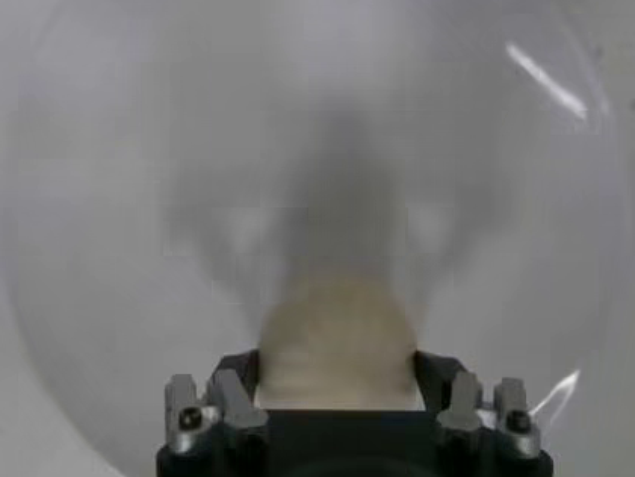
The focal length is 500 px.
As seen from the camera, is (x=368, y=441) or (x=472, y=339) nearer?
(x=368, y=441)

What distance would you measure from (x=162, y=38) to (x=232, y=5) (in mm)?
38

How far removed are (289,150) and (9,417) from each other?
19.9 centimetres

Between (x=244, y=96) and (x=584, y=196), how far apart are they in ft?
0.617

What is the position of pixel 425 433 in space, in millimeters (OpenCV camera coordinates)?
(33, 60, 152)

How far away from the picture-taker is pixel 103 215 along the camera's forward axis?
0.247 m

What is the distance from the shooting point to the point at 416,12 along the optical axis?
255mm

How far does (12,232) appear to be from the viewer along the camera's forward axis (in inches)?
9.40

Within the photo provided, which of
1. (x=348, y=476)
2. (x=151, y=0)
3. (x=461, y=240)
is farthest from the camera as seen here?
(x=461, y=240)

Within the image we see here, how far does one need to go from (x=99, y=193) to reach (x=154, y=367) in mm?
93

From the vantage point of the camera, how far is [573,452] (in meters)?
0.281

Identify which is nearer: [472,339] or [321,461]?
[321,461]

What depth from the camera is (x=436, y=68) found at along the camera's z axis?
0.260 meters

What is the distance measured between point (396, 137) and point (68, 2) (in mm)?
181

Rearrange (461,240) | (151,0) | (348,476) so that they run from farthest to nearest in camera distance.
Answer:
(461,240) → (151,0) → (348,476)

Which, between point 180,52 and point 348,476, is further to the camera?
point 180,52

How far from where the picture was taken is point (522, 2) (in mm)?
253

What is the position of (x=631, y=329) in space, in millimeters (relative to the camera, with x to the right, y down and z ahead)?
(179, 52, 282)

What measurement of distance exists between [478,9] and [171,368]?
243 mm

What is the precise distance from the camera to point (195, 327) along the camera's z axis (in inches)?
10.09

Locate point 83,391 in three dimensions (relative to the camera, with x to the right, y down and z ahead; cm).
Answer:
(-12.0, 7.8, 25.1)

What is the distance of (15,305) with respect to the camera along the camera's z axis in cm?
24.5

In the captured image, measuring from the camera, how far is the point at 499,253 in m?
0.268
